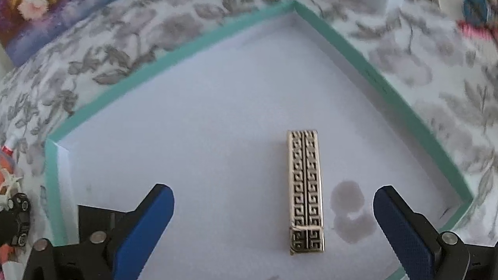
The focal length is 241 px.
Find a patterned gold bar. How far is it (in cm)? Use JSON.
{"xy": [305, 192], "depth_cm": 13.9}
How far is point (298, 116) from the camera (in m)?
0.183
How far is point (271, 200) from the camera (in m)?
0.154
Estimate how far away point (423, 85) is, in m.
0.190
